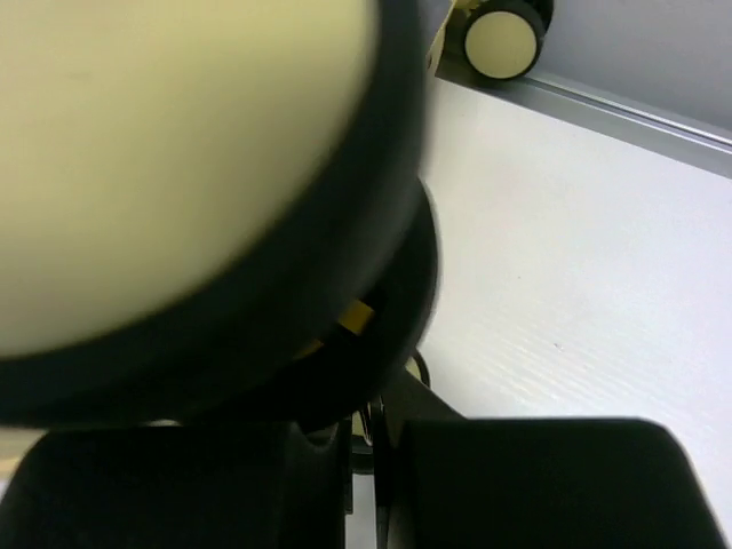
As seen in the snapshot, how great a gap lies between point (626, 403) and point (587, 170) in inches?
5.40

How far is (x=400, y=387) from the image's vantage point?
9.6cm

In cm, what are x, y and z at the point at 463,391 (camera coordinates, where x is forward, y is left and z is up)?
(22.7, -4.5, -5.6)

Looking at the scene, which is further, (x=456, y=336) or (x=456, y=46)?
(x=456, y=46)

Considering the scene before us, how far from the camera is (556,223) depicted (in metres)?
0.259

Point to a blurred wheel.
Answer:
(172, 149)

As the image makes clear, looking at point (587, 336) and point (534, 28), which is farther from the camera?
point (534, 28)

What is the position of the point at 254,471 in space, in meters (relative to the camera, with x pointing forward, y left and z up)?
(0.040, 0.011, -0.017)

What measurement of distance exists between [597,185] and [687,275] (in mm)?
70

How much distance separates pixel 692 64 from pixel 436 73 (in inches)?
6.41

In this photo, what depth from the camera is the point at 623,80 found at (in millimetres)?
311

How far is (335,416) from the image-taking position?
79mm

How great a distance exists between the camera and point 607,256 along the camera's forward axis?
24.7 cm

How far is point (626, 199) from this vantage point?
260mm

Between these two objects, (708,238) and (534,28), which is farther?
(534,28)

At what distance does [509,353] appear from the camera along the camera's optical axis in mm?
233

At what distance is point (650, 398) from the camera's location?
8.50 inches

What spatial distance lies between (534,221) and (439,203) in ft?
0.185
